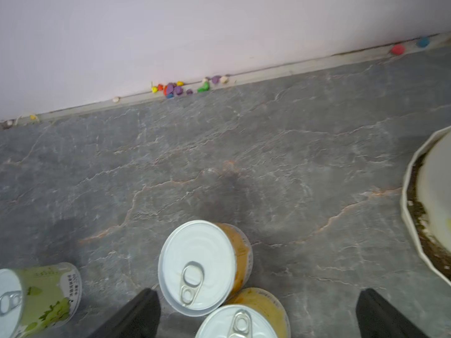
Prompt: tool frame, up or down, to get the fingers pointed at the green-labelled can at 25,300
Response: Down.

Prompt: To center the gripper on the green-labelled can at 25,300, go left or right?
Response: Left.

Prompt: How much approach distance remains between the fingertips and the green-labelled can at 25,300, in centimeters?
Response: 8.4 centimeters.

